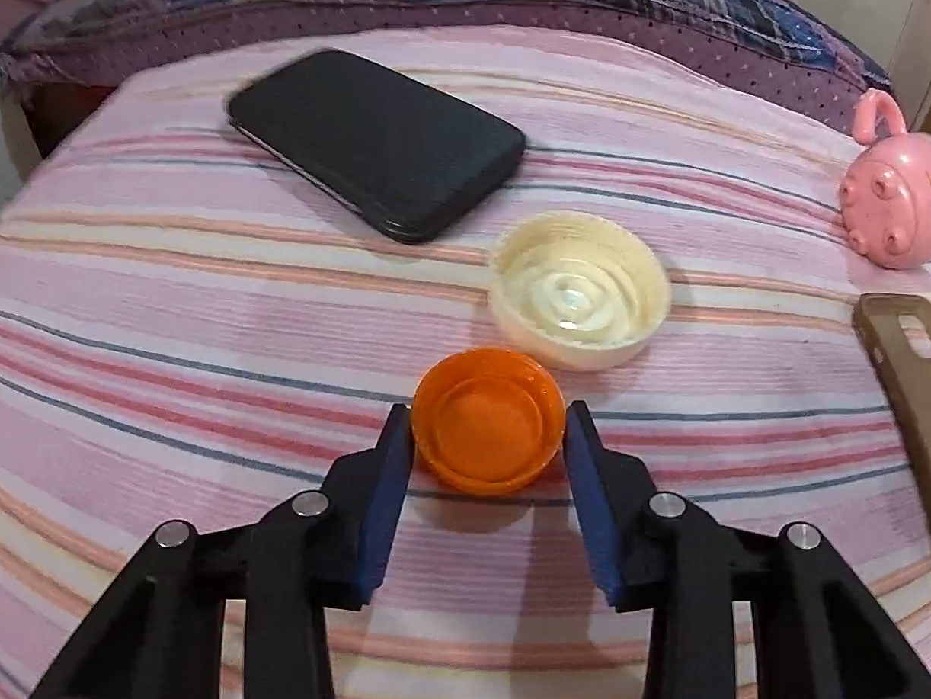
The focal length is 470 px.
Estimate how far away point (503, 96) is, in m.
0.24
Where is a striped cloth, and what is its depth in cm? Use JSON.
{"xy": [183, 351], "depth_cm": 13.4}
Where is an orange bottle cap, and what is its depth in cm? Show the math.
Position in the image: (487, 421)
Edges: (487, 347), (487, 497)
Span in the image = 497 - 347 = 150 px
Actual span ≈ 4.0 cm
Depth = focal length * actual span / span in the image = 470 * 4.0 / 150 = 12.5 cm
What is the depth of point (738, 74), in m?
0.63
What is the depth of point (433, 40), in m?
0.27
